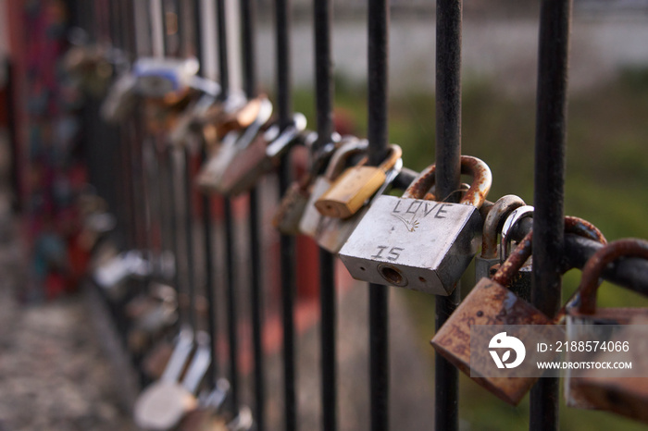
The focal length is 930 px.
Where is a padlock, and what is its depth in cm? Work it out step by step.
Position in the image: (491, 314)
Edges: (478, 382), (529, 232)
Size in pixels = sqrt((529 - 478)^2 + (382 - 232)^2) = 158 px
True size: about 5.8 cm
Distance from the camera = focal length * true size / size in pixels = 930 * 5.8 / 158 = 34.1 cm
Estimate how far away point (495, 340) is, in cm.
33.1
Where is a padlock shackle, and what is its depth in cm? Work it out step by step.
Position in the image: (466, 169)
Edges: (407, 187), (492, 178)
Size in pixels = sqrt((492 - 407)^2 + (187 - 178)^2) = 85 px
True size: about 3.5 cm
Distance from the camera = focal length * true size / size in pixels = 930 * 3.5 / 85 = 38.3 cm
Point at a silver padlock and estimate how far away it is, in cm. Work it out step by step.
Position in the image: (419, 235)
Edges: (353, 276), (490, 187)
Size in pixels = sqrt((490 - 353)^2 + (276 - 187)^2) = 163 px
True size: about 6.4 cm
Distance from the camera = focal length * true size / size in pixels = 930 * 6.4 / 163 = 36.5 cm
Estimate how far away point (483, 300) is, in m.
0.338
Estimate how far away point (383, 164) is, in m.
0.419
